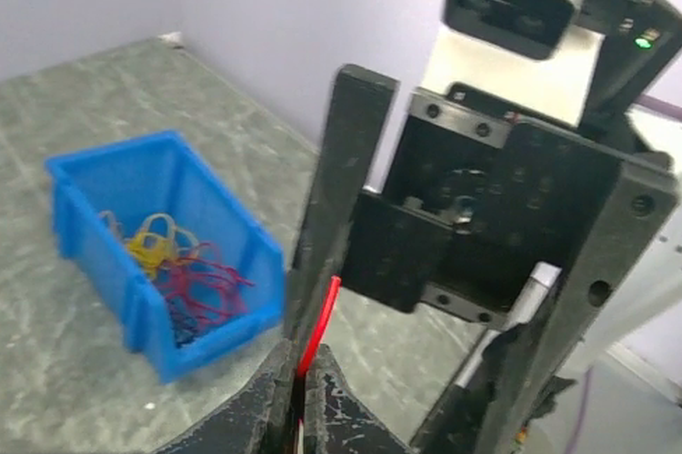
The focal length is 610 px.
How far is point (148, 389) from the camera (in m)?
0.596
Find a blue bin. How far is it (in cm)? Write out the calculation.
Location: (140, 178)
Endpoints: (96, 288), (231, 193)
Span in the image = √((231 - 96)² + (288 - 193)²) = 165 px
Real span ≈ 17.1 cm
Depth = focal length · real span / span in the image = 610 · 17.1 / 165 = 63.2 cm
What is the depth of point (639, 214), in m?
0.204
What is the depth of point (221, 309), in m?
0.681
